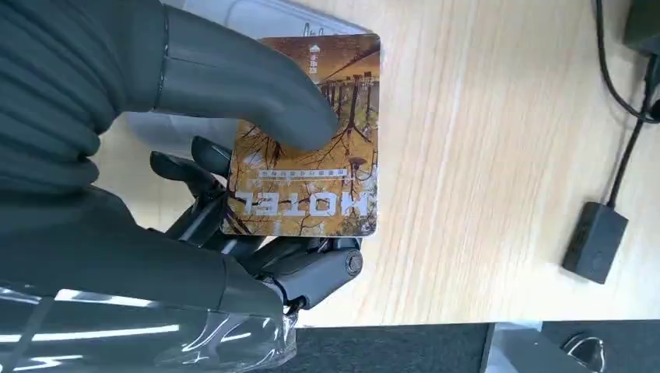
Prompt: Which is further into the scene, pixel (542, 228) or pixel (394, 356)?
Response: pixel (394, 356)

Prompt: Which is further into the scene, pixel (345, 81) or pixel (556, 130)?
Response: pixel (556, 130)

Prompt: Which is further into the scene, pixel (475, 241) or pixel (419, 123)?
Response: pixel (475, 241)

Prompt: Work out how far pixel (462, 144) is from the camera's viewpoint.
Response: Its depth is about 26.2 cm.

